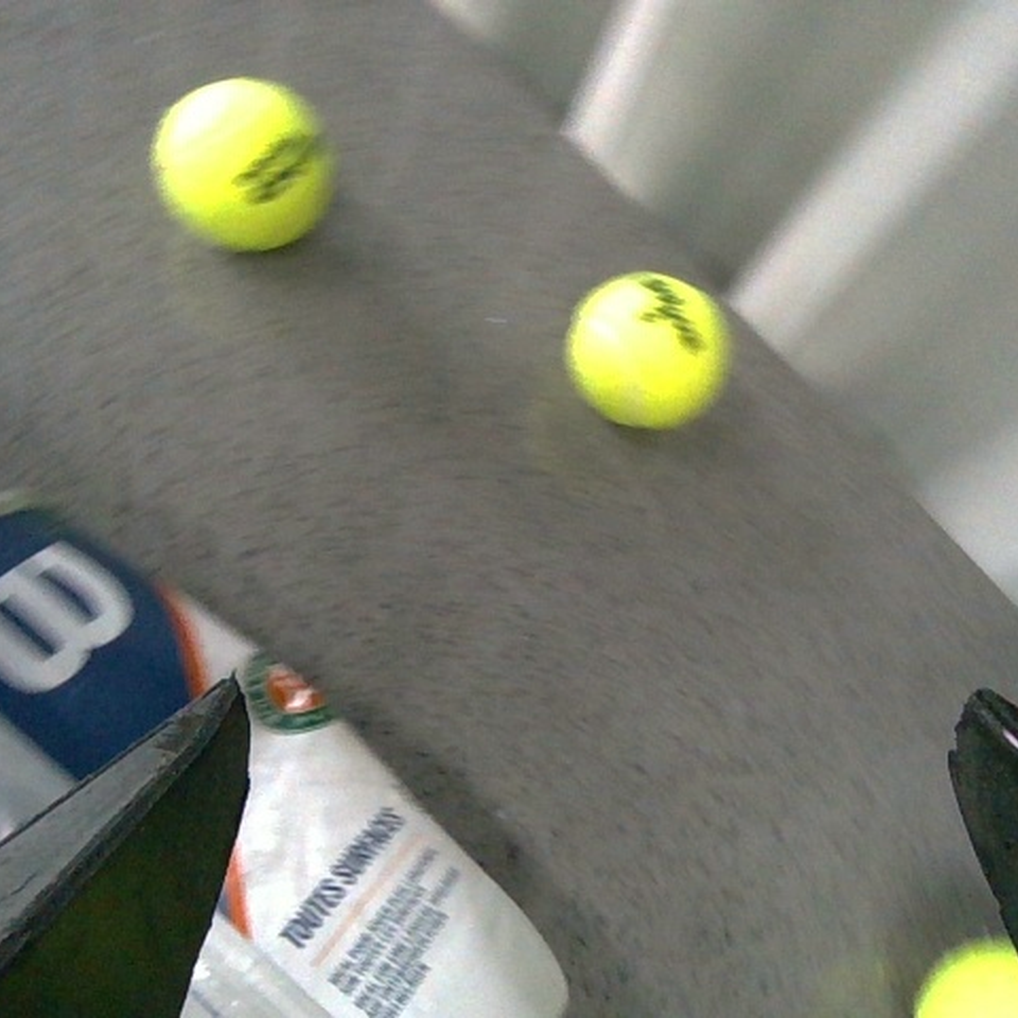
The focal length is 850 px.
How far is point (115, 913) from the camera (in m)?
0.073
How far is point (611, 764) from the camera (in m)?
0.323
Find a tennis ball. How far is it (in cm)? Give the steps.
Pixel: (242, 164)
Edges: (161, 196), (322, 136)
Size in pixels = √((322 − 161)² + (196 − 136)²) = 172 px
Real size ≈ 7.1 cm
Distance from the camera = focal length × real size / size in pixels = 850 × 7.1 / 172 = 35.1 cm
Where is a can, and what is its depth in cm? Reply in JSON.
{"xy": [11, 656], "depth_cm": 21.1}
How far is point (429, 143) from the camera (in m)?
0.462
